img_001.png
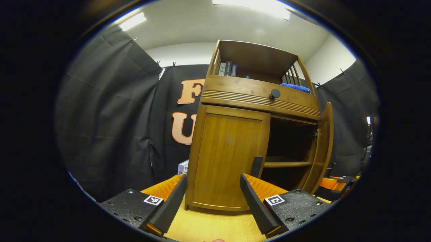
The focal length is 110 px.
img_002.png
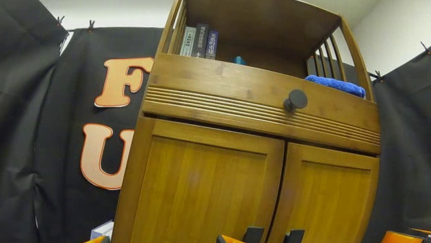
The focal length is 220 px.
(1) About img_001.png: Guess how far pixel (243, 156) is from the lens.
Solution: 37.0 cm
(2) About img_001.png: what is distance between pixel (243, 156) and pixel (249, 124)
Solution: 13.9 cm
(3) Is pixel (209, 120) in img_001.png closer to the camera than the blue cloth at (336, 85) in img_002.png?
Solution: Yes
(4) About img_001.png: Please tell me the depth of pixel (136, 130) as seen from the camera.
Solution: 78.9 cm
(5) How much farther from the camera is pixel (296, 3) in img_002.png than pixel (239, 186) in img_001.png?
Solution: 29.1 cm
